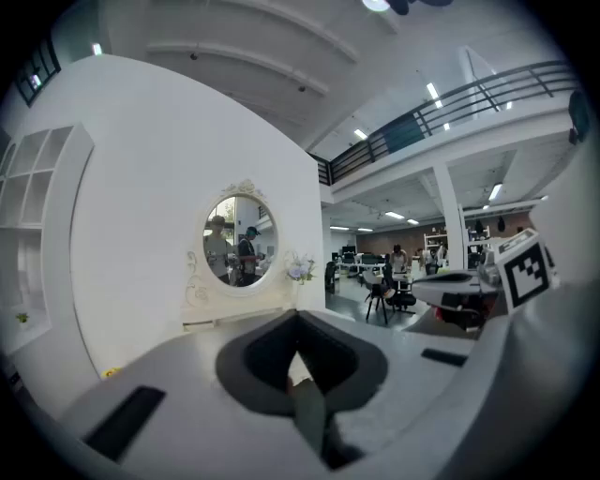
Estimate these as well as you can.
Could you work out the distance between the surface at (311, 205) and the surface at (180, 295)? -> ~43.6in
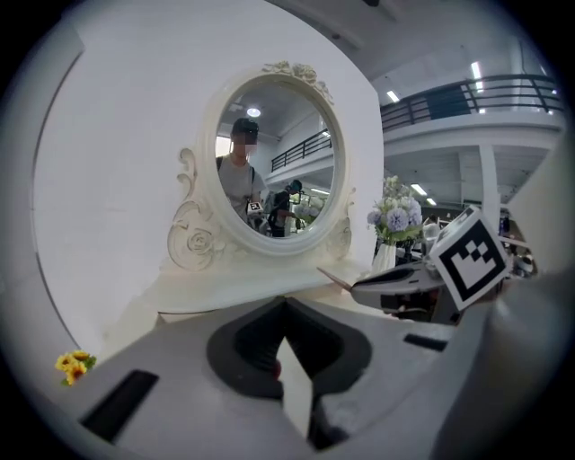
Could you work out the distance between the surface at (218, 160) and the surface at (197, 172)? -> ~2.4in
